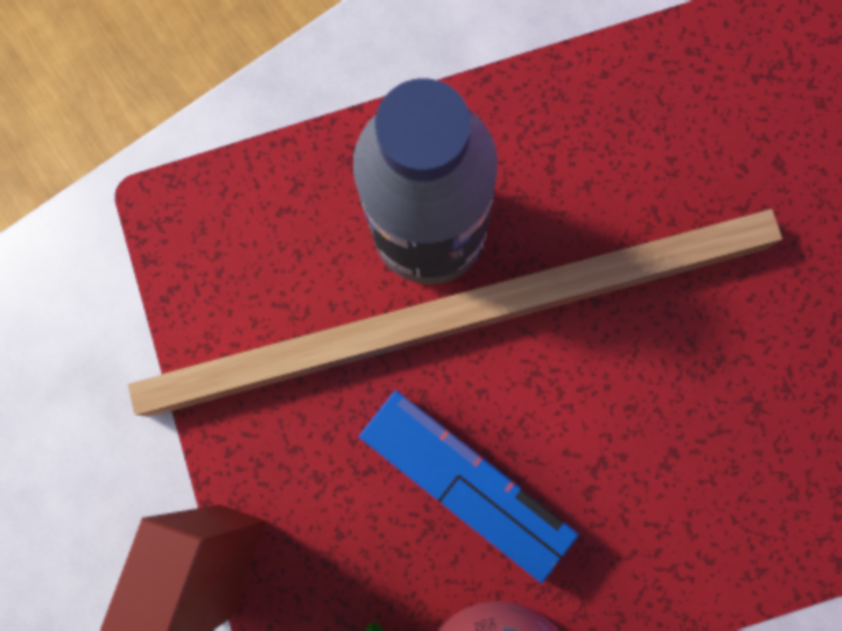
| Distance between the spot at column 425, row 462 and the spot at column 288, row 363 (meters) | 0.072 |
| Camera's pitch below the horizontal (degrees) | 81 |
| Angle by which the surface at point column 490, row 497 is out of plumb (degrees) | 90 |
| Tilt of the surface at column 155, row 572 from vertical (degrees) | 90 |
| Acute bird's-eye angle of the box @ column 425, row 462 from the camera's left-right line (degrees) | 38 |
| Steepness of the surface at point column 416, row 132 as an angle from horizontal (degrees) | 0 |
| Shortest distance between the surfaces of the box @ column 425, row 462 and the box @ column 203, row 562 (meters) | 0.055 |
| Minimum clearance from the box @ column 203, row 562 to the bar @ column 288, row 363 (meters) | 0.045 |
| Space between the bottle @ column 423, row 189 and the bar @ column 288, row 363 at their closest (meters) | 0.010 |
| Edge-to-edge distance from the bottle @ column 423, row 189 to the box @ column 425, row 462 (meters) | 0.051 |
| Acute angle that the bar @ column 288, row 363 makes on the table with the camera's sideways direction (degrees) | 15 |
